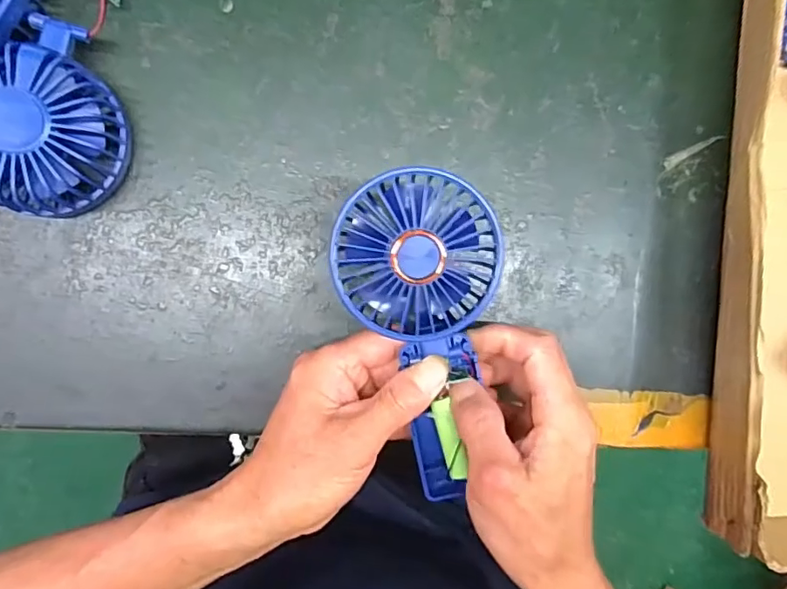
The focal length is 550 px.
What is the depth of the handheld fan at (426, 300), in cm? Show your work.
Opposite edges: (478, 191), (428, 500)
Physical span ≈ 16.9 cm
Span in the image = √((478 - 428)² + (500 - 191)²) = 313 px
Distance from the camera = focal length × physical span / span in the image = 550 × 16.9 / 313 = 29.7 cm
